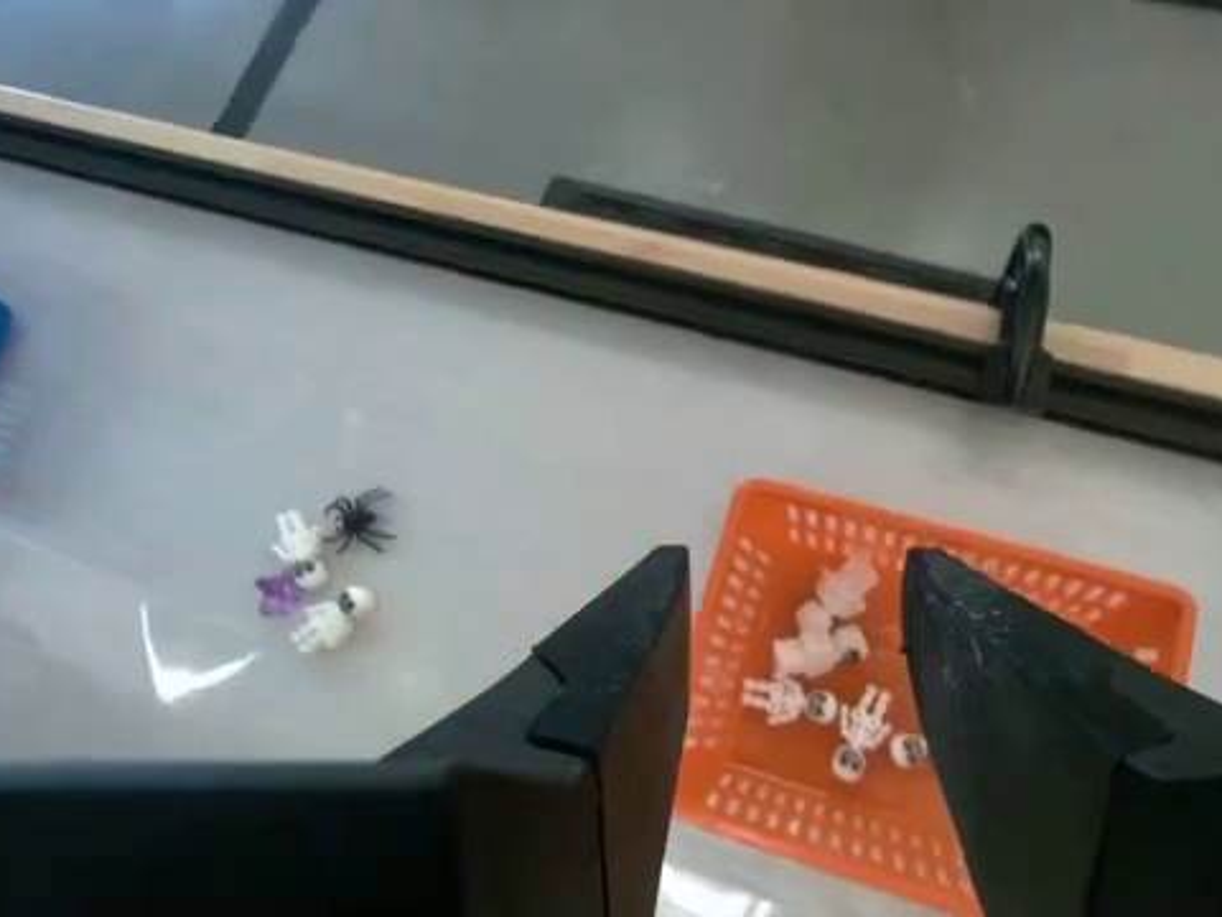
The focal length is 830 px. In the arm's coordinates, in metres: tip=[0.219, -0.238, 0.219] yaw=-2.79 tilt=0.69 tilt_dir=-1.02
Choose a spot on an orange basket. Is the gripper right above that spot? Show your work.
Orange basket: pixel (864, 829)
Where the gripper would land: (857, 680)
Error right in the image ≈ 0.000 m
Error up in the image ≈ -0.051 m
Image right, in the arm's axes = (cos(yaw), sin(yaw)) = (cos(-2.79), sin(-2.79)) = (-0.939, -0.344)
Image up, in the arm's axes = (-sin(yaw), cos(yaw)) = (0.344, -0.939)
Move = error right * image right + error up * image up = 0.000 * (-0.939, -0.344) + (-0.051) * (0.344, -0.939) = (-0.018, 0.048) m
Goal = tip + move = (0.219, -0.238) + (-0.018, 0.048) = (0.201, -0.190) m
Distance to move = sqrt((-0.018)^2 + 0.048^2) = 0.051 m
Lined up (within 0.02 m)? 0.051 >= 0.02, so no
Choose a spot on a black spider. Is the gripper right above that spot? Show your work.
Black spider: pixel (355, 513)
Where the gripper would land: (857, 680)
Error right in the image ≈ -0.211 m
Error up in the image ≈ 0.070 m
Image right, in the arm's axes = (cos(yaw), sin(yaw)) = (cos(-2.79), sin(-2.79)) = (-0.939, -0.344)
Image up, in the arm's axes = (-sin(yaw), cos(yaw)) = (0.344, -0.939)
Move = error right * image right + error up * image up = -0.211 * (-0.939, -0.344) + 0.070 * (0.344, -0.939) = (0.222, 0.007) m
Goal = tip + move = (0.219, -0.238) + (0.222, 0.007) = (0.441, -0.231) m
Distance to move = sqrt(0.222^2 + 0.007^2) = 0.222 m
Lined up (within 0.02 m)? 0.222 >= 0.02, so no
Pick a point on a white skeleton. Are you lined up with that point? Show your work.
White skeleton: pixel (322, 632)
Where the gripper would land: (857, 680)
Error right in the image ≈ -0.216 m
Error up in the image ≈ 0.020 m
Image right, in the arm's axes = (cos(yaw), sin(yaw)) = (cos(-2.79), sin(-2.79)) = (-0.939, -0.344)
Image up, in the arm's axes = (-sin(yaw), cos(yaw)) = (0.344, -0.939)
Move = error right * image right + error up * image up = -0.216 * (-0.939, -0.344) + 0.020 * (0.344, -0.939) = (0.210, 0.056) m
Goal = tip + move = (0.219, -0.238) + (0.210, 0.056) = (0.429, -0.182) m
Distance to move = sqrt(0.210^2 + 0.056^2) = 0.217 m
Lined up (within 0.02 m)? 0.217 >= 0.02, so no
